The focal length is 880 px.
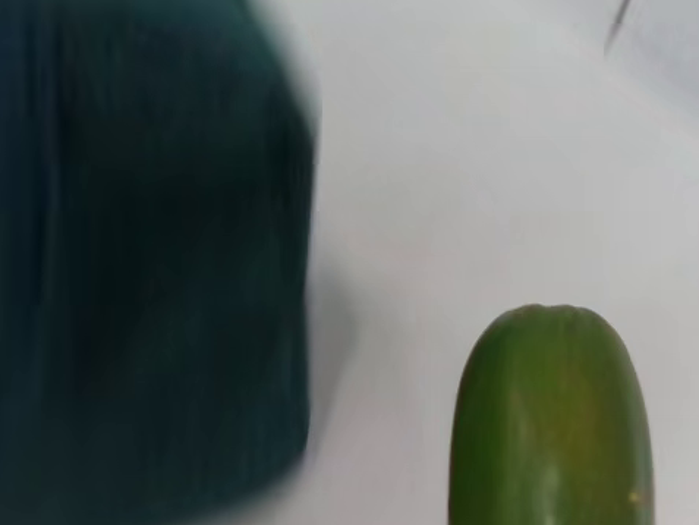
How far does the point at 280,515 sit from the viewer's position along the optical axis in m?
0.309

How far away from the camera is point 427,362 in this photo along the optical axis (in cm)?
35.0

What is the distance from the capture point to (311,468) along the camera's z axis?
316 millimetres

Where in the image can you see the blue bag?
[59, 269]

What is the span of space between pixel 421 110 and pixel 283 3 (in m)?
0.099

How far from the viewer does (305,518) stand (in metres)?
0.310

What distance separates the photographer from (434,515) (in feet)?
1.017

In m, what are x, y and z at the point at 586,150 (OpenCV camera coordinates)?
(0.110, -0.052, 0.418)

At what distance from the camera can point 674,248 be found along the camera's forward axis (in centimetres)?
38.8

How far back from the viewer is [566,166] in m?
0.411

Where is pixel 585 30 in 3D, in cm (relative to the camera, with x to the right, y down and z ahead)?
(11.8, -11.6, 45.3)

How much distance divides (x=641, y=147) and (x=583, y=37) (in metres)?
0.070

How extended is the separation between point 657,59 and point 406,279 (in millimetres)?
172

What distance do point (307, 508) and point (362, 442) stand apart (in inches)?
1.28

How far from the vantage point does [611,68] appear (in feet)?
1.471
